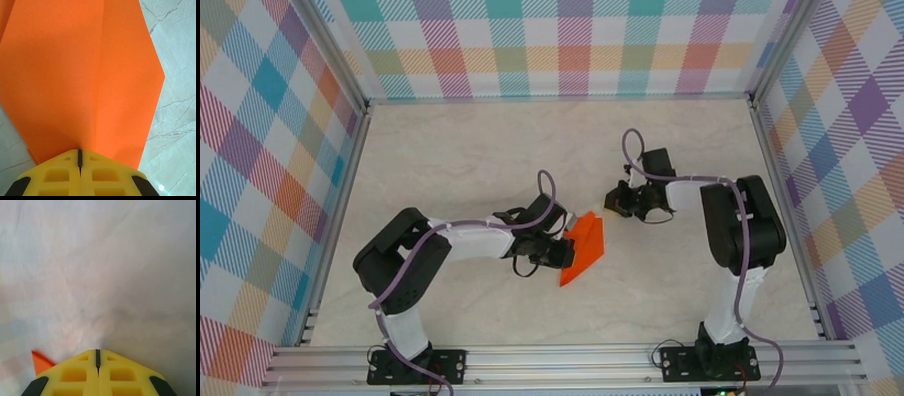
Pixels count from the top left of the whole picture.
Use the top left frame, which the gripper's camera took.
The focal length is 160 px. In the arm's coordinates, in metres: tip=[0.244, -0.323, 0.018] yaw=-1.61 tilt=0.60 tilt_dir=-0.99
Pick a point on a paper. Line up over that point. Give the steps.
Paper: at (81, 73)
Going straight down, the gripper lands at: (79, 158)
Offset right in the picture ≈ 0.001 m
Offset up in the picture ≈ 0.049 m
Picture right, in the arm's axes = (cos(yaw), sin(yaw)) = (cos(-1.61), sin(-1.61)) = (-0.039, -0.999)
Picture up, in the arm's axes = (-sin(yaw), cos(yaw)) = (0.999, -0.039)
Move = offset right · picture right + offset up · picture up = 0.001 · (-0.039, -0.999) + 0.049 · (0.999, -0.039) = (0.049, -0.003) m
Target = tip + move = (0.244, -0.323) + (0.049, -0.003) = (0.293, -0.326) m
Distance to move = √(0.049² + (-0.003)²) = 0.049 m
Already lined up (within 0.02 m)? 0.049 ≥ 0.02, so no
